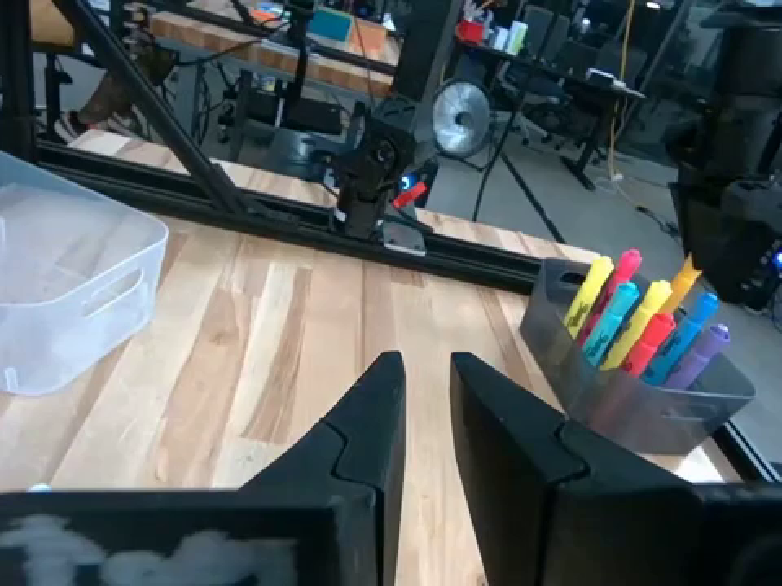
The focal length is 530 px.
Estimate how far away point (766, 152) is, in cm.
43.1
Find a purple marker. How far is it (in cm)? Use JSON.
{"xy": [714, 339], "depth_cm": 42.8}
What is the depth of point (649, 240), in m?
3.68
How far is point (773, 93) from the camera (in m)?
0.40
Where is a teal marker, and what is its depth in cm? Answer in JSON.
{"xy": [624, 298], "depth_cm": 44.7}
